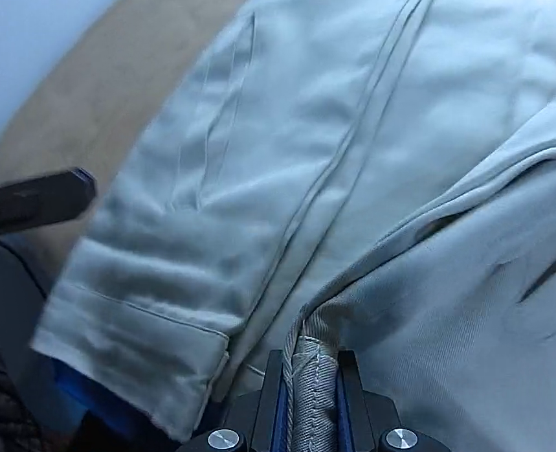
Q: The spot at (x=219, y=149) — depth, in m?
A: About 0.230 metres
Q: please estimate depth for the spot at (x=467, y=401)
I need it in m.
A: About 0.124 metres
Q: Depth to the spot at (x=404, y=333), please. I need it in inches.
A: About 5.5 inches
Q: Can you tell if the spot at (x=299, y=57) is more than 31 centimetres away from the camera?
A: No
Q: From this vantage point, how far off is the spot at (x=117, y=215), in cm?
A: About 23.6 centimetres
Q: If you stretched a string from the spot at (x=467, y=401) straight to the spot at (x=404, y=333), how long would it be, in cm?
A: About 3.6 centimetres
